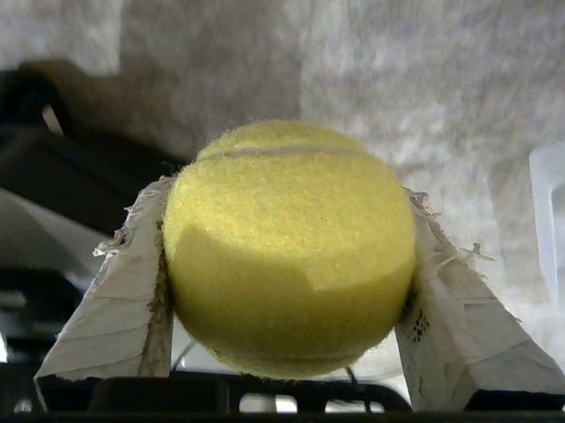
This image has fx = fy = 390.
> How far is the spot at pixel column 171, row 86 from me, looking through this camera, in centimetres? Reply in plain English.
The spot at pixel column 171, row 86 sits 46.2 centimetres from the camera.
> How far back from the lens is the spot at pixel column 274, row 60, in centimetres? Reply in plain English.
The spot at pixel column 274, row 60 is at a depth of 43.9 centimetres.
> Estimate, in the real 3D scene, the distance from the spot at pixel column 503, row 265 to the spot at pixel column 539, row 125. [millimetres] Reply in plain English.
The distance separating the spot at pixel column 503, row 265 and the spot at pixel column 539, row 125 is roughly 241 millimetres.
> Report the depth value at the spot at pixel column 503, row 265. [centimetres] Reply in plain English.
The spot at pixel column 503, row 265 is at a depth of 63.0 centimetres.
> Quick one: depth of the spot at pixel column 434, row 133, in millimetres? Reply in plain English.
Along the camera's viewing axis, the spot at pixel column 434, row 133 is 490 millimetres out.
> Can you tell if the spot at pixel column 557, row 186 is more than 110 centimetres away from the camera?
nope
